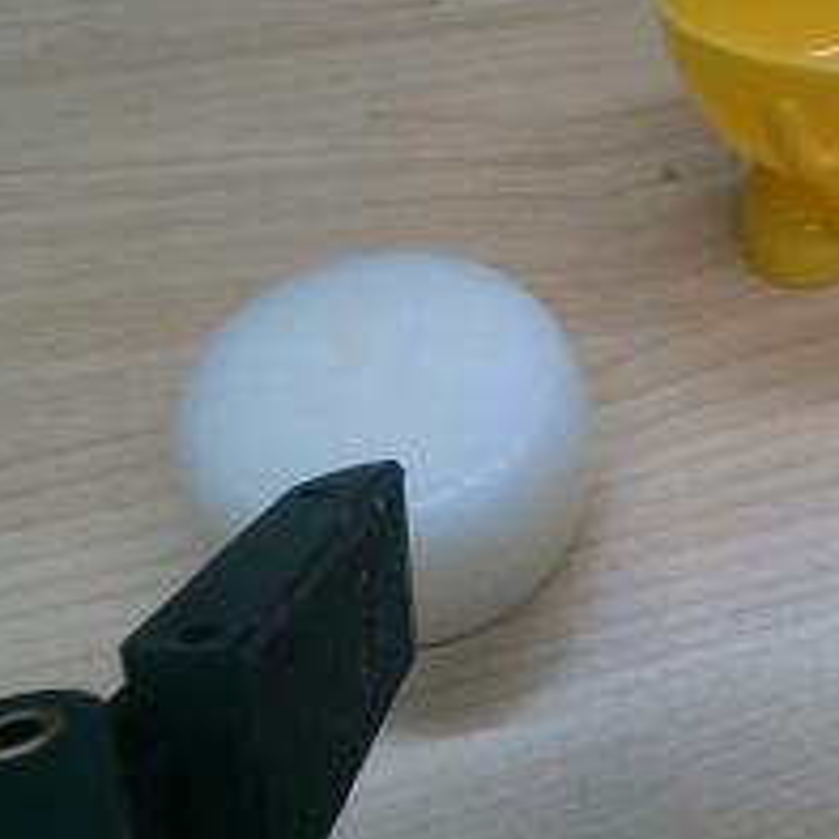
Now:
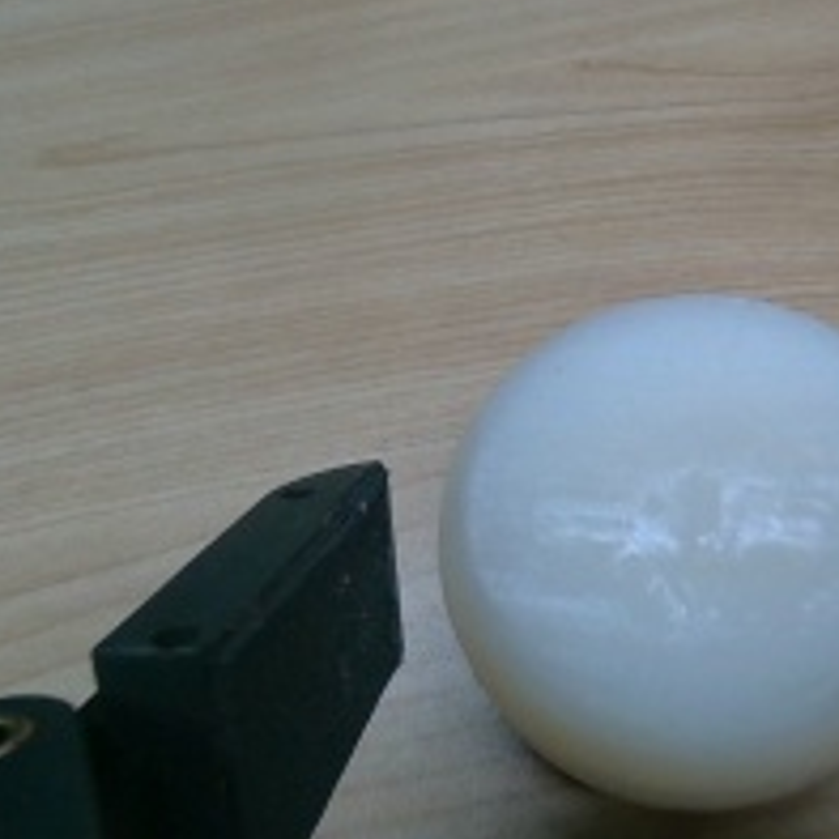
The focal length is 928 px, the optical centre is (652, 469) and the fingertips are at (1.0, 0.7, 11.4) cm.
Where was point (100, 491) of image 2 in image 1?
out of view
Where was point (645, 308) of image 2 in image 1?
[347, 265]
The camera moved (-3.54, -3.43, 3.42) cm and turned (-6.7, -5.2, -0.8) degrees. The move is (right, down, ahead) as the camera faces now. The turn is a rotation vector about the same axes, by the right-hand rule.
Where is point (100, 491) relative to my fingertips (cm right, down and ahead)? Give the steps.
Same point in image 1: out of view, so can't triangulate
Estimated depth ~ 15.5 cm
Right of the camera = (x - centre x) * depth / focal length = (100 - 652) * 15.5 / 928 = -9.2 cm
Down from the camera = (y - centre y) * depth / focal length = (491 - 469) * 15.5 / 928 = 0.4 cm
Offset = (right, down, depth) - fingertips = (-9.2, 0.4, 15.5) - (1.0, 0.7, 11.4) = (-10.2, -0.3, 4.1) cm
Between the fingers? no
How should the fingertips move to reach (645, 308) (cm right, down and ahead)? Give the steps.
Same point in image 1: (347, 265)
Lens distortion: small
Corrected for the turn = (347, 265) rotated by (6.7, 5.2, 0.8) degrees = (433, 151)
Disparity in x = 433 - 645 = -212 px
Pixels from centre = 433 - 652 = -219 px
Depth = (focal length * move right - pixels from centre * move ahead) / disparity = (928 * (-3.54) - (-219) * 3.42) / (-212) = (-3285.12 - (-748.98)) / (-212) = -2536.14 / (-212) = 12.0 cm
Right of the camera = (x - centre x) * depth / focal length = (645 - 652) * 12.0 / 928 = -0.1 cm
Down from the camera = (y - centre y) * depth / focal length = (308 - 469) * 12.0 / 928 = -2.1 cm
Offset = (right, down, depth) - fingertips = (-0.1, -2.1, 12.0) - (1.0, 0.7, 11.4) = (-1.1, -2.8, 0.6) cm
Between the fingers? no
